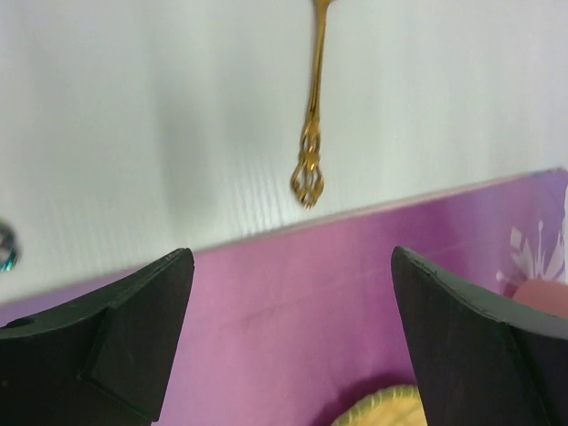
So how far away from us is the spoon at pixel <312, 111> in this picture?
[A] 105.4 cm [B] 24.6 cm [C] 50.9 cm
[B]
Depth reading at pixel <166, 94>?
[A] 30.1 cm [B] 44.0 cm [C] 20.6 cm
[C]
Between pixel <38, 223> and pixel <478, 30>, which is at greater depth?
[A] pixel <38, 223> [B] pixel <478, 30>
[B]
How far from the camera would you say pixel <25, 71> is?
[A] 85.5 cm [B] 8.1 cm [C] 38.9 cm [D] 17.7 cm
[D]
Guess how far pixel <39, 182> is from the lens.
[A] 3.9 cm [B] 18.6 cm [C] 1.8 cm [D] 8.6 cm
[B]
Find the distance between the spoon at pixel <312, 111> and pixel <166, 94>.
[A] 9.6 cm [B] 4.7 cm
[A]
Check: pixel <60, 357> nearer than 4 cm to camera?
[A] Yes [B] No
[B]
